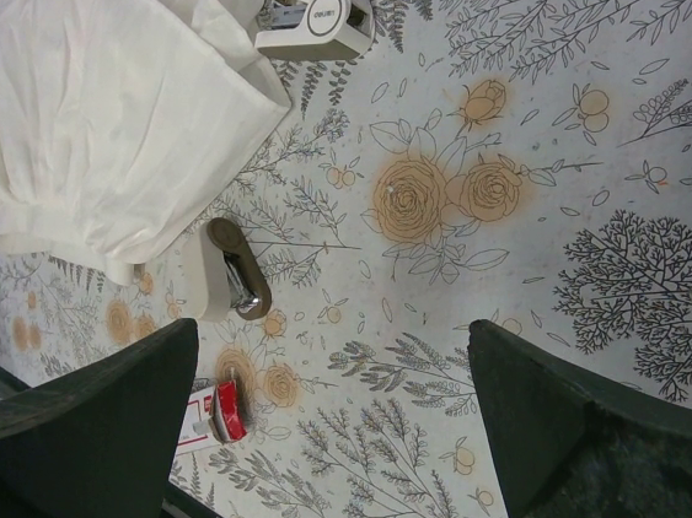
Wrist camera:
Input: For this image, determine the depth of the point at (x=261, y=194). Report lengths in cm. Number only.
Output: 29.7
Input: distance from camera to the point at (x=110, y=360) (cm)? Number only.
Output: 10.5
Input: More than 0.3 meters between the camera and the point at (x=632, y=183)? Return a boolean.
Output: False
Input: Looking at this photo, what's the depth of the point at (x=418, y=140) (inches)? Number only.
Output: 9.2
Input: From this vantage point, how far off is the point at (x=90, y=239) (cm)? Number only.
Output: 33.5
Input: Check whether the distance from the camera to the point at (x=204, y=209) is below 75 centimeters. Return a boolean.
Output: True
